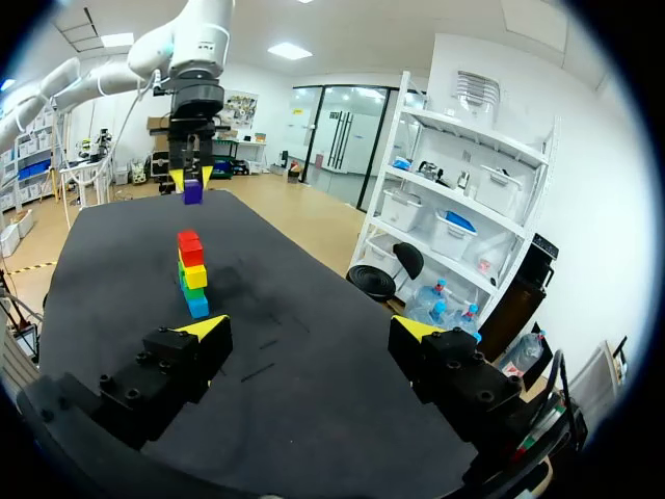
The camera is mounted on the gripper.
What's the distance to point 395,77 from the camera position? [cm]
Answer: Approximately 248 cm.
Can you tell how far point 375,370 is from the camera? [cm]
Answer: It's about 30 cm away.
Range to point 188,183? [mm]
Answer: 284 mm from the camera.
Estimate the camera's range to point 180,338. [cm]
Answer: Looks like 6 cm.
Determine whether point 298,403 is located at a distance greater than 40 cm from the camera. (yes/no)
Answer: no
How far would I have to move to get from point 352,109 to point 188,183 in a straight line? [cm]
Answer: Just about 376 cm.
